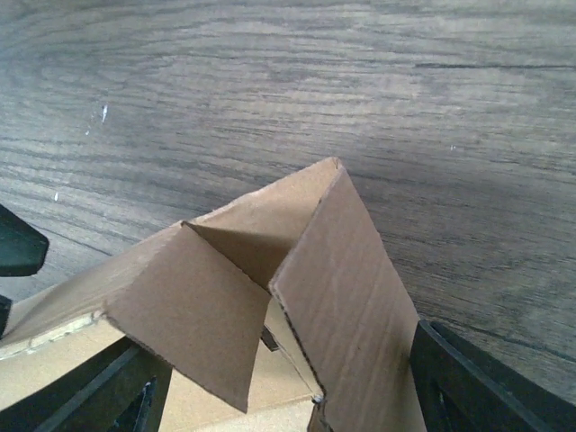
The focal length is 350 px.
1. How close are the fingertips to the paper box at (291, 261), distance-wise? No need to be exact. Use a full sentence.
The paper box at (291, 261) lies roughly 38 mm from the fingertips.
